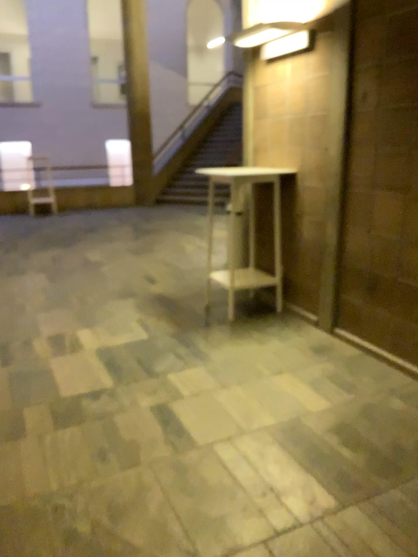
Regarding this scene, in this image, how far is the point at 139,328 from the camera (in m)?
3.63

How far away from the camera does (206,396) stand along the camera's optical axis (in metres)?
2.67

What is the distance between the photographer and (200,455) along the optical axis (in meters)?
2.16

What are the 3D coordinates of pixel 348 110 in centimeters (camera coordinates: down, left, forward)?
(-106, -92, 312)

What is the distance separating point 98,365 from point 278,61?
274cm

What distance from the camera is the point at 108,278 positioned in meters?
4.91

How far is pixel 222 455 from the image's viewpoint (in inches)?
85.0

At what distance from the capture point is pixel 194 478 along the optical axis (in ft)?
6.57

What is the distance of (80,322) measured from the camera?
12.4 ft

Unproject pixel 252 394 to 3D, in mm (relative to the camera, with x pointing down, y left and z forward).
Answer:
(689, -252, 2686)

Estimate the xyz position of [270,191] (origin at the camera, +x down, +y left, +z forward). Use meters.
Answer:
(-0.70, -0.54, 4.11)

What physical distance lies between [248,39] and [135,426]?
280 centimetres

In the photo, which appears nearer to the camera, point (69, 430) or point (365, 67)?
point (69, 430)

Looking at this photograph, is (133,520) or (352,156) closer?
(133,520)

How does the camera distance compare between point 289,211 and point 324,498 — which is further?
point 289,211

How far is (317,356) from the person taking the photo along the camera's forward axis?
3.15 meters

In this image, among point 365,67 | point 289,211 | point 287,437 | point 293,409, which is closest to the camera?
point 287,437

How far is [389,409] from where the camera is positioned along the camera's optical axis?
250cm

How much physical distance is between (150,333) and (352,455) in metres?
1.81

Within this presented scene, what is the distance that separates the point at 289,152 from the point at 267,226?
0.69 meters

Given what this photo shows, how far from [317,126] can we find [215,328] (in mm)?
1678

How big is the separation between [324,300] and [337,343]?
364mm

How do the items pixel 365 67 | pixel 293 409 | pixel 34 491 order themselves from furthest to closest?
1. pixel 365 67
2. pixel 293 409
3. pixel 34 491
